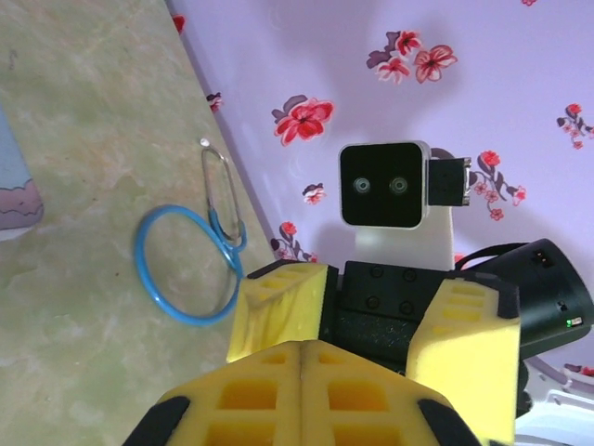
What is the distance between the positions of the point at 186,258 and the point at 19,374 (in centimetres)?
20.8

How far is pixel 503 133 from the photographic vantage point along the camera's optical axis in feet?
1.980

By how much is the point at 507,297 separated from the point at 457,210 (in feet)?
1.824

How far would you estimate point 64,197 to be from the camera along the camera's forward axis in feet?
0.986

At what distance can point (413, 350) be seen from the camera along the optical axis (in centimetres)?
9.2

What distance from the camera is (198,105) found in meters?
0.616

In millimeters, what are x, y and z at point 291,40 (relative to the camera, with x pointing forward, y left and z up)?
(672, 10, 337)

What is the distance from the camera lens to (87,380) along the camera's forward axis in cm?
25.6

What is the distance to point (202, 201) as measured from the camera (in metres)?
0.501

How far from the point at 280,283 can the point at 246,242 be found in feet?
1.305

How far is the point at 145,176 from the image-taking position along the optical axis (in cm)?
41.0

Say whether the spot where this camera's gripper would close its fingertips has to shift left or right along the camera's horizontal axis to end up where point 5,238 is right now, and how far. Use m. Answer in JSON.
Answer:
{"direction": "left", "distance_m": 0.148}

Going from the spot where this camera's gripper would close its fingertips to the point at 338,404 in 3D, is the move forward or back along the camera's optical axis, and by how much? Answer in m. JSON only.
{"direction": "back", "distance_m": 0.024}

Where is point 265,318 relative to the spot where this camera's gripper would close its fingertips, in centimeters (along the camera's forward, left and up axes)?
(2.3, 1.1, -0.1)

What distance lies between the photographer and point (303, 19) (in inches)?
26.08

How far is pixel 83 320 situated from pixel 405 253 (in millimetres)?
240

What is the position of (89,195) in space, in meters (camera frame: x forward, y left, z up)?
(0.326, 0.187, 0.024)

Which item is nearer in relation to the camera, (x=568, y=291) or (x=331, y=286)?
(x=331, y=286)

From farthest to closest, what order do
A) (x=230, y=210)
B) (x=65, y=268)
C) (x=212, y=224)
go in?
(x=230, y=210) → (x=212, y=224) → (x=65, y=268)

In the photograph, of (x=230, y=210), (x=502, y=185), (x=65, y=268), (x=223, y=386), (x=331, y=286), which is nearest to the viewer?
(x=223, y=386)

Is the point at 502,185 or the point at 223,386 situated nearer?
the point at 223,386

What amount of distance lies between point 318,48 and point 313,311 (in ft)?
2.025

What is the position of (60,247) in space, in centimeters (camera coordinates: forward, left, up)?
(28.0, 18.3, -1.9)

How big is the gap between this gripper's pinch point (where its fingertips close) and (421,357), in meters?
0.031

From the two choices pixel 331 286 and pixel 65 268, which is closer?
pixel 331 286

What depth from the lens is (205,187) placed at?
1.724ft

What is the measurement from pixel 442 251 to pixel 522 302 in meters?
0.075
